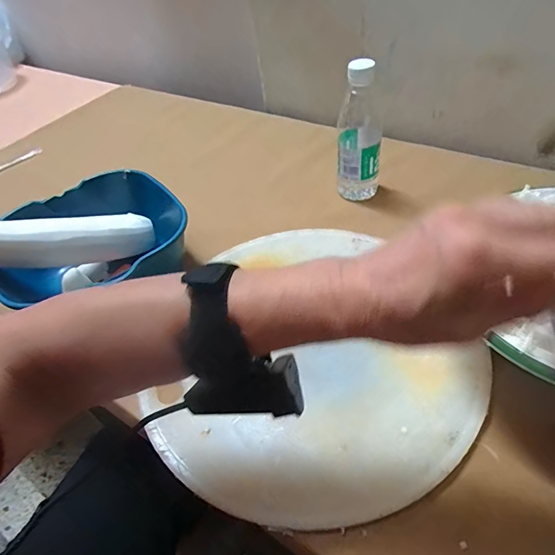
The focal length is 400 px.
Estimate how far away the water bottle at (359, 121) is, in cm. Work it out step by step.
Opposite edges: (359, 58), (359, 202)
Actual size: about 19.1 cm
Apparent size = 202 - 58 = 144 px
Depth = focal length * actual size / apparent size = 400 * 19.1 / 144 = 53.1 cm
